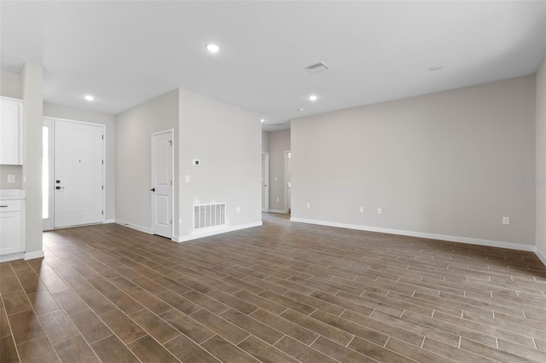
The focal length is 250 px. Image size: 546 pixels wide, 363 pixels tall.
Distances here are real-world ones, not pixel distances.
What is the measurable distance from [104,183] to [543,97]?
29.2 ft

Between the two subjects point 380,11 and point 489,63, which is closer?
point 380,11

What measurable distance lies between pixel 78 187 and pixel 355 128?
6.92 metres

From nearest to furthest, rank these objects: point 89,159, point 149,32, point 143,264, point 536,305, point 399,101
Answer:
1. point 536,305
2. point 149,32
3. point 143,264
4. point 399,101
5. point 89,159

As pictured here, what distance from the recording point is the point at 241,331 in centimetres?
193

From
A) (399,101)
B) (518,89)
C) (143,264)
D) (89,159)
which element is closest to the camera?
(143,264)

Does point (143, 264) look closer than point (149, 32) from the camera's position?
No

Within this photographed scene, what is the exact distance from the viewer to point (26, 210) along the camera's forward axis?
3.61 m

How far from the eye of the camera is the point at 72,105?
19.3 feet

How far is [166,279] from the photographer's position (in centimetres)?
295

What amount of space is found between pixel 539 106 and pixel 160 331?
580 centimetres

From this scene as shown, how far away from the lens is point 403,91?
16.1 ft

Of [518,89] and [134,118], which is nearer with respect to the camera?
[518,89]

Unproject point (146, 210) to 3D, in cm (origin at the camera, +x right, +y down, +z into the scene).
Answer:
(-282, 64, 558)

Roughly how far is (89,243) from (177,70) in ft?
11.4

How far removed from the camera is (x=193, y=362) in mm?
1597

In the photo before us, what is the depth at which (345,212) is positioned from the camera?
6137mm

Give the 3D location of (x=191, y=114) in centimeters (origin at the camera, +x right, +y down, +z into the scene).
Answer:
(-160, -132, 492)

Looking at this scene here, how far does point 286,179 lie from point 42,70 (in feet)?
21.9

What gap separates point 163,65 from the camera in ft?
12.3

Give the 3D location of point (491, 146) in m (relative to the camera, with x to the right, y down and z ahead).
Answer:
(3.87, -0.61, 4.43)

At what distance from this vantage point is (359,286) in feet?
8.98

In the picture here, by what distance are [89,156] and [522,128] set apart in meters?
9.12
